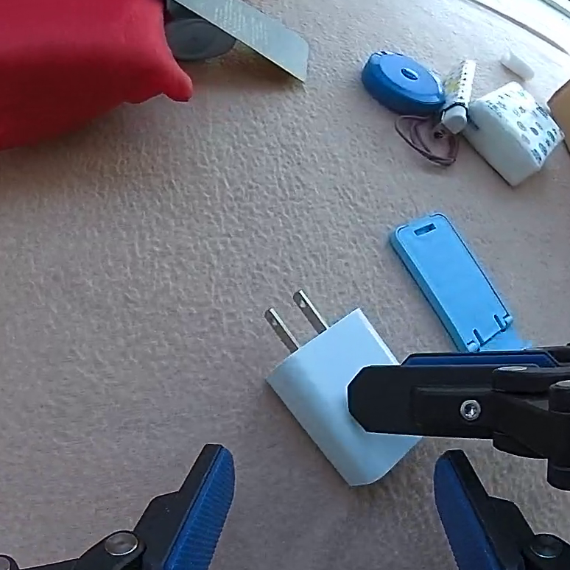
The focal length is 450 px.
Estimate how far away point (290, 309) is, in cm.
16.6
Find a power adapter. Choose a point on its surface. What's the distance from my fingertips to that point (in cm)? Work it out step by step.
Where the fingertips would meet: pixel (333, 453), depth ~ 13.1 cm
Power adapter: pixel (313, 377), depth ~ 13.5 cm
Forward = object depth - fingertip depth = 13.5 - 13.1 = 0.4 cm
Right of the fingertips ~ -0.6 cm
Down from the fingertips ~ -2.2 cm
Straight-line distance = sqrt(forward**2 + right**2 + down**2) = sqrt(0.4**2 + (-0.6)**2 + (-2.2)**2) = 2.3 cm
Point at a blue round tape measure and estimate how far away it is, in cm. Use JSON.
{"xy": [395, 81], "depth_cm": 22.1}
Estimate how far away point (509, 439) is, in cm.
9.3
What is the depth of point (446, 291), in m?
0.192
